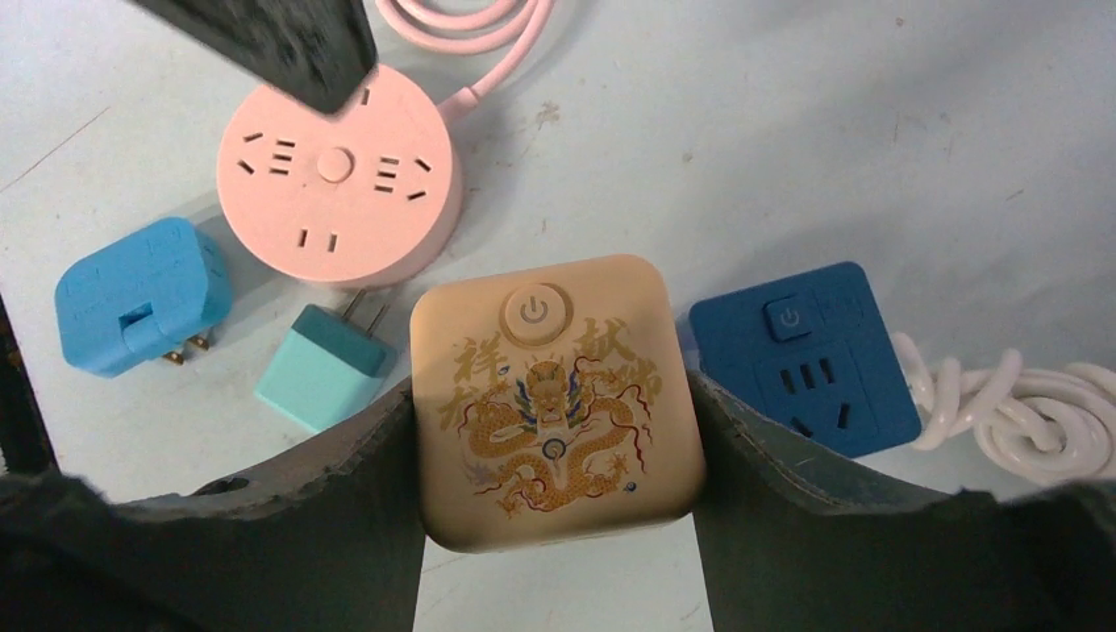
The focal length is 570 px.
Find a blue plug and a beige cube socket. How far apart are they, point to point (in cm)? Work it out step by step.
Blue plug: pixel (319, 382), depth ≈ 23.2 cm
Beige cube socket: pixel (559, 441), depth ≈ 10.9 cm
Offset in the image plane ≈ 9.9 cm
Depth offset = 23.2 − 10.9 = 12.3 cm
Straight-line distance = √(offset in the image plane² + depth offset²) = √(9.9² + 12.3²) = 15.8 cm
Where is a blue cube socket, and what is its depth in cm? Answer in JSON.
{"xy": [145, 292], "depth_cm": 23.4}
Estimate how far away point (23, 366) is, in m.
0.26
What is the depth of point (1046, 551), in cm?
3.9
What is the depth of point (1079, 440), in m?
0.22
